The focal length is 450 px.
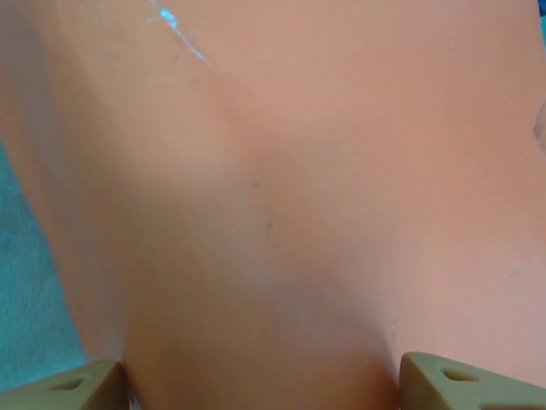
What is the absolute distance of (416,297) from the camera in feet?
0.36

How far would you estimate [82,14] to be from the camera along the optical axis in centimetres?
8.2

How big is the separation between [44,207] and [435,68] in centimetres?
11.0

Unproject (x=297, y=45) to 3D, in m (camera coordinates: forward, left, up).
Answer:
(0.103, -0.006, 0.036)

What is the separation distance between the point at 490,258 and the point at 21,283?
0.418 ft

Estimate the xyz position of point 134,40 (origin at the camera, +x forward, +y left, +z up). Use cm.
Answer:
(8.4, 2.6, 3.1)

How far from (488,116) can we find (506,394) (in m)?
0.09

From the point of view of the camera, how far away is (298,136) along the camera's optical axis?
98 millimetres

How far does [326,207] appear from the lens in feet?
0.33

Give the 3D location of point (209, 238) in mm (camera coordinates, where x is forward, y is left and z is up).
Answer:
(85, 12, -6)

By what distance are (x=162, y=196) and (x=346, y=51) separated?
0.193 ft

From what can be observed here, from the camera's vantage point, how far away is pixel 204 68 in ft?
0.29

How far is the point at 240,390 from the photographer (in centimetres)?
8.5

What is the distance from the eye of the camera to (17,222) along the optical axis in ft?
0.36

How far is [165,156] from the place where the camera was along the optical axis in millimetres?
83

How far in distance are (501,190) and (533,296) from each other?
0.114 ft

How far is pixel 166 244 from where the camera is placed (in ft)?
0.27

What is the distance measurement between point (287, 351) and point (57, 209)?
61 mm

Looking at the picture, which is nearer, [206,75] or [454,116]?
[206,75]

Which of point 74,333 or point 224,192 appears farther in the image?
point 74,333

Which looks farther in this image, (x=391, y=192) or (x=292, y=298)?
(x=391, y=192)
